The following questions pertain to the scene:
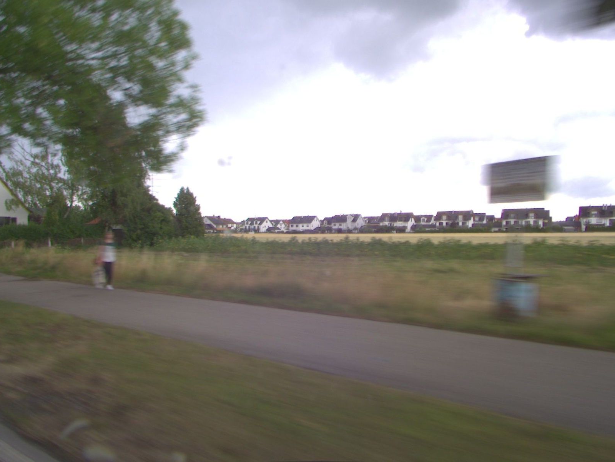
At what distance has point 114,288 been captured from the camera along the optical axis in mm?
11796

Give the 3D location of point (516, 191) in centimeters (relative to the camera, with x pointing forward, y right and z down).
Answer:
(643, 361, -65)

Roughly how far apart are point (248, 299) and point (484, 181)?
569 cm

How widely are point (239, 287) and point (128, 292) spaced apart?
351 cm

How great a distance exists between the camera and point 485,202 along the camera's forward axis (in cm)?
685

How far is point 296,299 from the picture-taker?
8.65 meters

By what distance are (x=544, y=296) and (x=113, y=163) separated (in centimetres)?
1099

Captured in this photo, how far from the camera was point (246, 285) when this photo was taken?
9.83 meters

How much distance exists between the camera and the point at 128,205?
3945 cm

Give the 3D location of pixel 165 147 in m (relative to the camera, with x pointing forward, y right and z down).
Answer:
(9.26, -3.43, -1.94)

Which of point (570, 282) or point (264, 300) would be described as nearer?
point (264, 300)

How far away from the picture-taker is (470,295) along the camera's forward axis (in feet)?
27.4

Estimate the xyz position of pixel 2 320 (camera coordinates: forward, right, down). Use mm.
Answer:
(7000, -5575, 1569)

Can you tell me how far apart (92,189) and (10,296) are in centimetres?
3688

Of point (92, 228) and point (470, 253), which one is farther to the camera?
point (92, 228)

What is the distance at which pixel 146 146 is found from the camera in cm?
942

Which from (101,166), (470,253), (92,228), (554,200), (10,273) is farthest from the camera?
(92,228)

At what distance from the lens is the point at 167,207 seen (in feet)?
146

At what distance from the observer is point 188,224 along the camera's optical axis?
48.5m

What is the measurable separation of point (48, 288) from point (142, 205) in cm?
3393

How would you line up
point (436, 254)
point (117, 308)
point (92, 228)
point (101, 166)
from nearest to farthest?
point (117, 308) < point (101, 166) < point (436, 254) < point (92, 228)

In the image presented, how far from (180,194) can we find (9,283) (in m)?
36.3

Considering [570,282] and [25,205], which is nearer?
[570,282]
